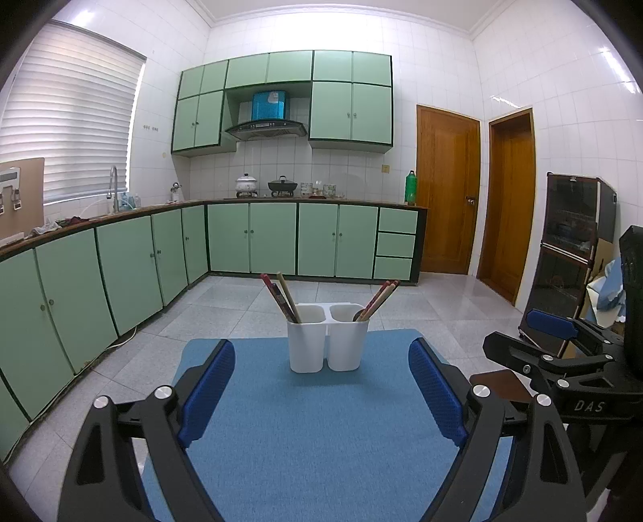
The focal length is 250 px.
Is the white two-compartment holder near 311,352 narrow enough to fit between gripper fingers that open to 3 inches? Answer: no
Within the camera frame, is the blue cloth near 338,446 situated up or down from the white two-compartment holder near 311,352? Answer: down
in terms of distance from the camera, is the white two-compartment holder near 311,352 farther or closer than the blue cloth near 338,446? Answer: farther
